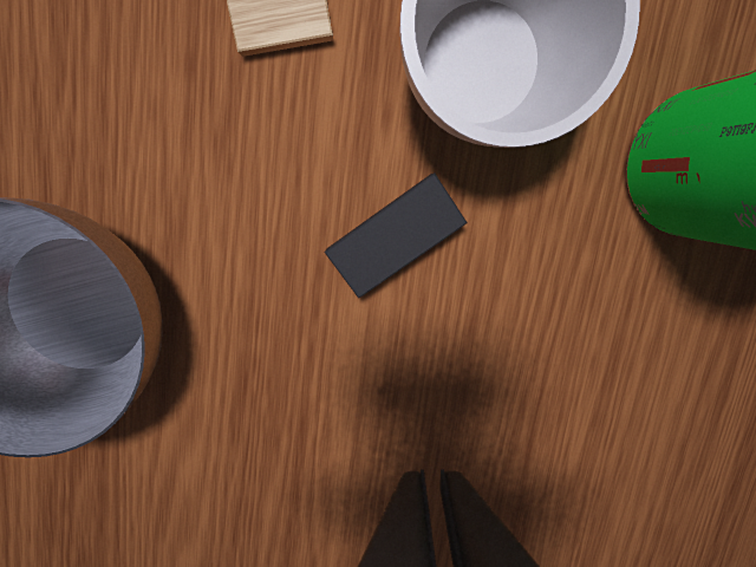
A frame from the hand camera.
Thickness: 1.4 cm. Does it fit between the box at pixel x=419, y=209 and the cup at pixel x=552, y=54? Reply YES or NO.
YES.
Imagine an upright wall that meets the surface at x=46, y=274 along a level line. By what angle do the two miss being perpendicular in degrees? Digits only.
0
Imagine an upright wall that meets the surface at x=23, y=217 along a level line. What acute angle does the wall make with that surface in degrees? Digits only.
34
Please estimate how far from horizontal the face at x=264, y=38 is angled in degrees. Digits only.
1
